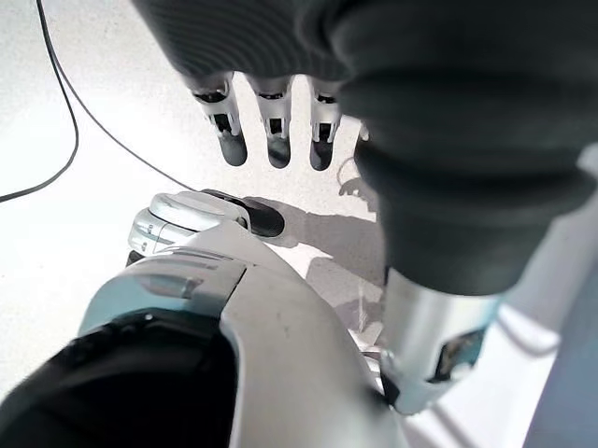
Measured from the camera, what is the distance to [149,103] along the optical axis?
60.1 centimetres

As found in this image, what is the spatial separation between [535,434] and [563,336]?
0.149 meters

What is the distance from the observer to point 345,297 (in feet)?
2.516

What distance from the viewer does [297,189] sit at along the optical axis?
0.712 meters

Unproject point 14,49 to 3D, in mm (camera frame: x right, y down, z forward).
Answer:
(-527, -371, 542)

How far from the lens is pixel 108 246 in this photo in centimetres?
62.2

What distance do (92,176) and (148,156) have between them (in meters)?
0.117

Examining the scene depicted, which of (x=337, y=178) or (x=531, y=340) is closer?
(x=531, y=340)

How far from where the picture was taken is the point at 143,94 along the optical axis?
59.6cm

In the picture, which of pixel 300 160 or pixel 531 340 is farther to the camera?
pixel 300 160

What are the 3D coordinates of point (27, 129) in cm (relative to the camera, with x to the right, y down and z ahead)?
(-51.9, -22.9, 56.5)

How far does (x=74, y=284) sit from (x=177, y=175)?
31.9 cm

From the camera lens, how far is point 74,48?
56.2 centimetres

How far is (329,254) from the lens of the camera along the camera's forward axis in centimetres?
74.6

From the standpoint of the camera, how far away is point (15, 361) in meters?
0.610

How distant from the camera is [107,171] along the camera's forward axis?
60.4cm

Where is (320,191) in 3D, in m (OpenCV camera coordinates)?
(0.067, -0.139, 0.720)

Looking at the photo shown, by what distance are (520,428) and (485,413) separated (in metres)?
0.057

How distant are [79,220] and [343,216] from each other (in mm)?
588

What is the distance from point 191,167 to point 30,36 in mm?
363
